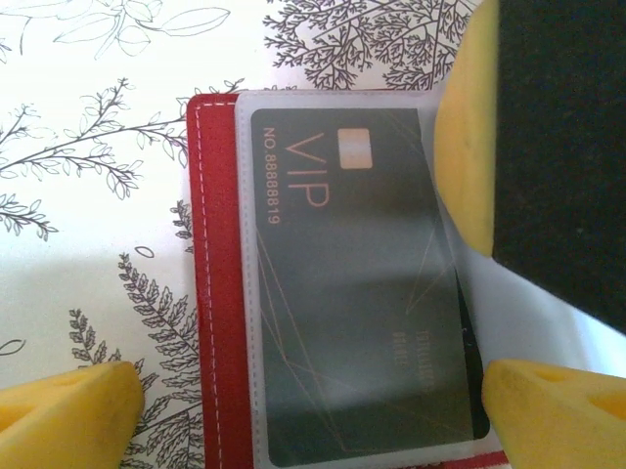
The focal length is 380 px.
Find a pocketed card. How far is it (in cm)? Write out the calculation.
Position in the image: (366, 370)
Edges: (244, 285), (455, 273)
Apparent size = √((455 - 244)² + (285 - 273)²) = 211 px
Actual size ≈ 5.3 cm
Distance from the camera = focal length × actual size / apparent size = 380 × 5.3 / 211 = 9.5 cm
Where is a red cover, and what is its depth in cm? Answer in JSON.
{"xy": [209, 111], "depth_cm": 10.1}
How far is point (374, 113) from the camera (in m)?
0.101
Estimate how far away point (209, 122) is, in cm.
10.1
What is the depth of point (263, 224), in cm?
9.3
